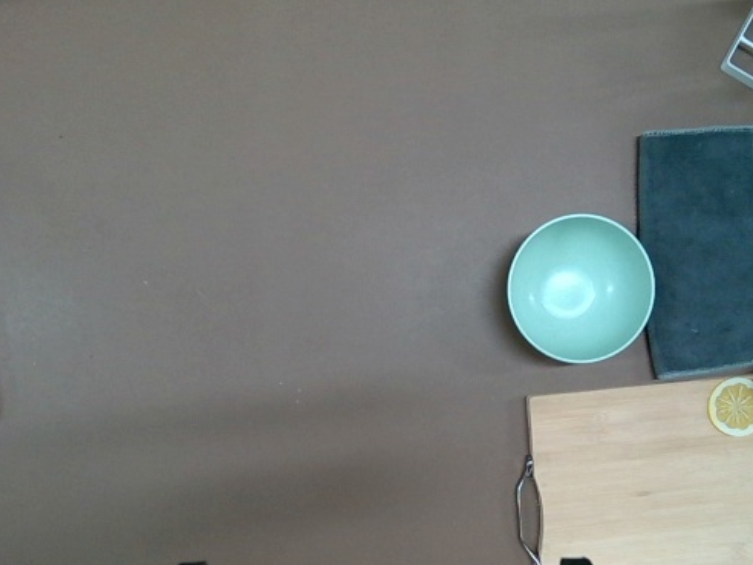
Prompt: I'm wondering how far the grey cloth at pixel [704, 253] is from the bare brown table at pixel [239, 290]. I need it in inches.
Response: 18.0

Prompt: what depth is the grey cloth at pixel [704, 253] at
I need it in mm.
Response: 579

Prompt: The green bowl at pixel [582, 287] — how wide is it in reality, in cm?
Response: 13.3

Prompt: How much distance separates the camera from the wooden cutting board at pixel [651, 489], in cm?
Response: 57.9

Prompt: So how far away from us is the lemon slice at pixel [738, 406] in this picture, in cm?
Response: 57.6

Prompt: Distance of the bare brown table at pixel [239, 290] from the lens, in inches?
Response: 22.6

